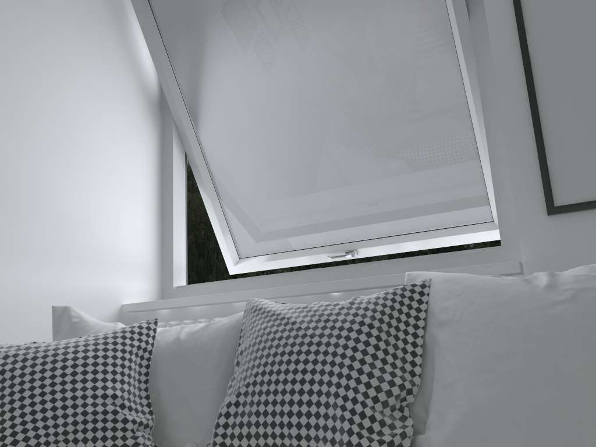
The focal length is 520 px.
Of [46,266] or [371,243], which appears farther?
[371,243]

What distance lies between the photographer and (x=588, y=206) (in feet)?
4.27

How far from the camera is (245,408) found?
1.09 m

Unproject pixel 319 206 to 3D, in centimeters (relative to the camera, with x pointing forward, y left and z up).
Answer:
(220, -9, 7)

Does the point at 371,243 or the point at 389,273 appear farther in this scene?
the point at 371,243

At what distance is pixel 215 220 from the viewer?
95.1 inches

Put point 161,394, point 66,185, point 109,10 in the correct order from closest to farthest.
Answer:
point 161,394 < point 66,185 < point 109,10

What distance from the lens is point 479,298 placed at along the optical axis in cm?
100

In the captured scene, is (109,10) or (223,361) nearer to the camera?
(223,361)

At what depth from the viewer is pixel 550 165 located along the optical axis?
1.37m

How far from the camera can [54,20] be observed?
1909 millimetres

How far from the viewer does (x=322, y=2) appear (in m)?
1.90

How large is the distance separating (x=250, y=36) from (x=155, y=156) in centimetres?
66

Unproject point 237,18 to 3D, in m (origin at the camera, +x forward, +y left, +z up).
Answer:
(2.05, 0.24, 0.82)

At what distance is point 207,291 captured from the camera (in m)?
2.05

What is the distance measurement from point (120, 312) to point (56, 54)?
0.99 m

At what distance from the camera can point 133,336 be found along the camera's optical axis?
51.2 inches

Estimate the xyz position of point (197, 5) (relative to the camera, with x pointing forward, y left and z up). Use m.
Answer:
(2.11, 0.41, 0.89)

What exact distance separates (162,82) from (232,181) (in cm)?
53

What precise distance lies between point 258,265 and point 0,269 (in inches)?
43.1

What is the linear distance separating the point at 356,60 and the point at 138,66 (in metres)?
0.98

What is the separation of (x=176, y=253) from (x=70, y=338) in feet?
2.85

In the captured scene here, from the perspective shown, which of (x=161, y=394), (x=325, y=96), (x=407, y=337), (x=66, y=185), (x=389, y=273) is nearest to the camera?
(x=407, y=337)
